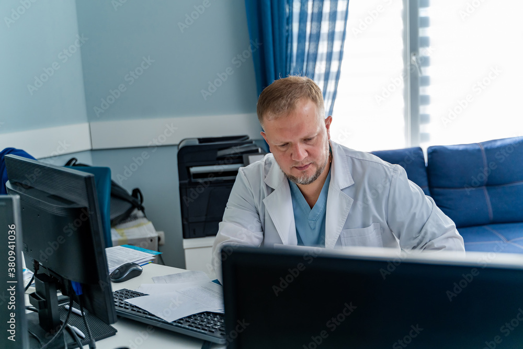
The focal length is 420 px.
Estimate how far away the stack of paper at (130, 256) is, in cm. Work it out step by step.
Edge pixels: (108, 264), (161, 252)
True size ≈ 20.9 cm
Size in pixels = √((161 - 108)² + (264 - 252)²) = 54 px
Depth = focal length × true size / size in pixels = 420 × 20.9 / 54 = 162.6 cm
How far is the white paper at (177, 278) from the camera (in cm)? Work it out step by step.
Edge pixels: (152, 278), (208, 276)
True size ≈ 19.0 cm
Size in pixels = √((208 - 152)² + (278 - 276)²) = 56 px
Depth = focal length × true size / size in pixels = 420 × 19.0 / 56 = 142.5 cm
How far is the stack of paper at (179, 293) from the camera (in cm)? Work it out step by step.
Edge pixels: (124, 300), (220, 285)
True size ≈ 27.9 cm
Size in pixels = √((220 - 124)² + (300 - 285)²) = 97 px
Depth = focal length × true size / size in pixels = 420 × 27.9 / 97 = 120.8 cm
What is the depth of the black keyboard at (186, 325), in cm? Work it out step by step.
Edge pixels: (113, 299), (225, 329)
True size ≈ 29.4 cm
Size in pixels = √((225 - 113)² + (329 - 299)²) = 116 px
Depth = focal length × true size / size in pixels = 420 × 29.4 / 116 = 106.4 cm
